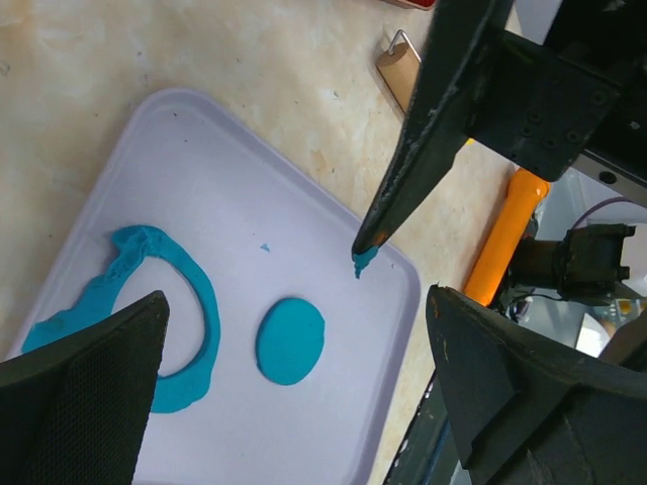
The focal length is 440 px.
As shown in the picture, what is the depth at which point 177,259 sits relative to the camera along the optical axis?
0.25m

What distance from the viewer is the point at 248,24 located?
0.28 m

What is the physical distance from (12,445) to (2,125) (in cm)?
18.1

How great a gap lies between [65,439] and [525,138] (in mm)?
175

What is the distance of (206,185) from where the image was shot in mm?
263

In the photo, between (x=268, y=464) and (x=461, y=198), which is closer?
(x=268, y=464)

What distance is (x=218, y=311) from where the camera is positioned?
0.900ft

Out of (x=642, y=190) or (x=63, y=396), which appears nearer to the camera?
(x=63, y=396)

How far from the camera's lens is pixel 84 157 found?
21.4 cm

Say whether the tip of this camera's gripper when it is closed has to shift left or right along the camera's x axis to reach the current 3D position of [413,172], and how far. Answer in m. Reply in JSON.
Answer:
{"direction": "right", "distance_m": 0.038}

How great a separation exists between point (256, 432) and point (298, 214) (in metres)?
0.16

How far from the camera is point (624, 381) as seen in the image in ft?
0.26

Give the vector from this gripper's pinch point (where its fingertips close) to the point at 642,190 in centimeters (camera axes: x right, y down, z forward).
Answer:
(12.2, -3.8, 1.3)

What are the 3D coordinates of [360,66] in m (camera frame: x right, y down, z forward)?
(0.030, -0.148, 0.367)

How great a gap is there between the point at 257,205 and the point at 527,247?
1.346 ft

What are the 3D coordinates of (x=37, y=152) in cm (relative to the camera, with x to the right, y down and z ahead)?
(-13.5, -4.3, 19.9)

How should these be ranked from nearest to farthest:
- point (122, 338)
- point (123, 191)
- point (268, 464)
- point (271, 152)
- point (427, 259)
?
1. point (122, 338)
2. point (123, 191)
3. point (271, 152)
4. point (268, 464)
5. point (427, 259)

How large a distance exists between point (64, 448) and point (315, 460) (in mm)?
306

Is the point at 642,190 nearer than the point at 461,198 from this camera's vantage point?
Yes

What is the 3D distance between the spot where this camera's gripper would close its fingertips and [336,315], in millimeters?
211

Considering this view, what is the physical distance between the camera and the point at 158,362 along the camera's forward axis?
0.13m

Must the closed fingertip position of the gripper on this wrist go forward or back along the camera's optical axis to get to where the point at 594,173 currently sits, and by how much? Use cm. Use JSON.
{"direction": "forward", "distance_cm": 2.2}

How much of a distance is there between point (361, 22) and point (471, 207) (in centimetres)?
25.9

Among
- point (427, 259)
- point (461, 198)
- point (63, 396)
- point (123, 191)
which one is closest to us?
point (63, 396)

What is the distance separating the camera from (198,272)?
258 mm

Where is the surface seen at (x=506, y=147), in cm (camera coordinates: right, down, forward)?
(7.4, -3.9, 18.0)

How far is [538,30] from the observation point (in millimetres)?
639
